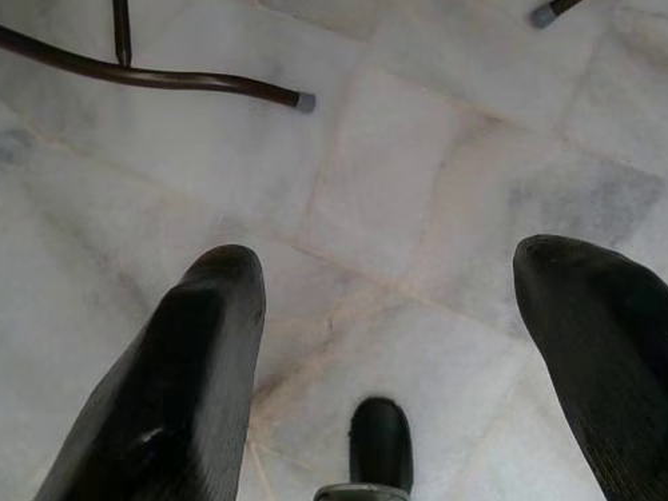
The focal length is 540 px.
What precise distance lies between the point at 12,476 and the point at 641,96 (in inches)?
37.20

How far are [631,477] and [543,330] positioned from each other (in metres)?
0.029

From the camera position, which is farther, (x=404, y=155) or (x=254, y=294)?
(x=404, y=155)

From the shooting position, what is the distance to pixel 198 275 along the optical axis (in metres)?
0.083

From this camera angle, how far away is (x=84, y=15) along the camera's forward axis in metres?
0.810

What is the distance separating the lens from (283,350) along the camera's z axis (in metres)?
0.677

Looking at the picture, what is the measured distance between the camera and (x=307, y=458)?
2.149ft

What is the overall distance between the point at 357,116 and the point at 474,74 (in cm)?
16.7

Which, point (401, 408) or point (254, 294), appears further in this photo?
point (401, 408)

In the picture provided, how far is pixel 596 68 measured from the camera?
0.690 m

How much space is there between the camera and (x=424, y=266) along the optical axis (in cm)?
67.3

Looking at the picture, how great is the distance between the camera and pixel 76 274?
72.7 cm

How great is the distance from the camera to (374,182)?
27.40 inches

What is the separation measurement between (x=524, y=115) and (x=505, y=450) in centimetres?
41.4

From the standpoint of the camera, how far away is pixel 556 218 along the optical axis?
669mm

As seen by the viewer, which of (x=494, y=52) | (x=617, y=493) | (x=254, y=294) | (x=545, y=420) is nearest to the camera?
(x=617, y=493)

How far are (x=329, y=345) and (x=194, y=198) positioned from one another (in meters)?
0.266

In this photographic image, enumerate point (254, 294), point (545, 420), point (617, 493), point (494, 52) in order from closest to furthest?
point (617, 493) → point (254, 294) → point (545, 420) → point (494, 52)

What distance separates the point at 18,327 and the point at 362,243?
47.8 cm

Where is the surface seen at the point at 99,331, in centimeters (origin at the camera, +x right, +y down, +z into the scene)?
(-30.8, 10.6, 71.1)

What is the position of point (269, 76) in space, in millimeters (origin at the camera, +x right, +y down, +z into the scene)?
(-90, -243, 737)

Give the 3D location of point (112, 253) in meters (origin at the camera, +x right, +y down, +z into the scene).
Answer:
(-0.298, 0.003, 0.724)

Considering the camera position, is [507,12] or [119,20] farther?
[507,12]
